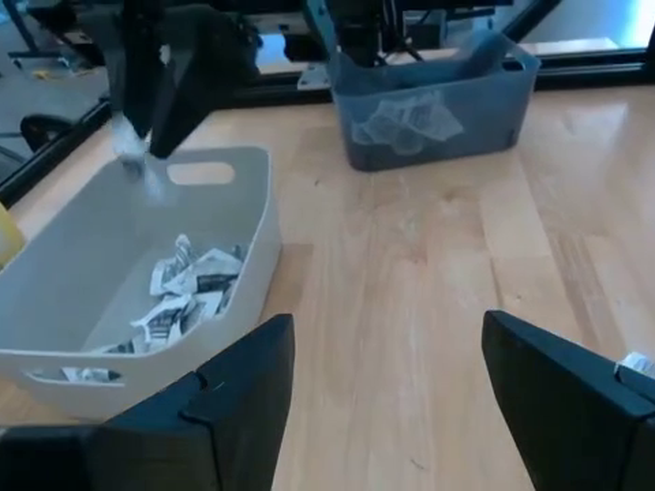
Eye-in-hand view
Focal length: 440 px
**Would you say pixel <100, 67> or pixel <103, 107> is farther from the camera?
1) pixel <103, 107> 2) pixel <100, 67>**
1

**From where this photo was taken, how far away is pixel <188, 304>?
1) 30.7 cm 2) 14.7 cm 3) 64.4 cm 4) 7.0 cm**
1

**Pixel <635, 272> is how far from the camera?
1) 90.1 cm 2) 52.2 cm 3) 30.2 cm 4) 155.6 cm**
3

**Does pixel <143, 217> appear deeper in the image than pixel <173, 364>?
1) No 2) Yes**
2

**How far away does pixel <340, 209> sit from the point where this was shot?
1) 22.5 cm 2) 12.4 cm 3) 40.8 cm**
3

